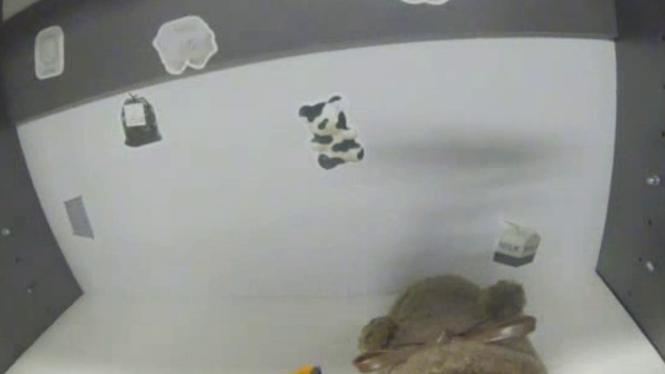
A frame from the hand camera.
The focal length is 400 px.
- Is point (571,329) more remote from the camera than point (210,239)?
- No.
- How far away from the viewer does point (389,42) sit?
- About 21.8 centimetres.
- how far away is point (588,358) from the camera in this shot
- About 18.8 centimetres.
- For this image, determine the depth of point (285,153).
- About 25.5 centimetres.
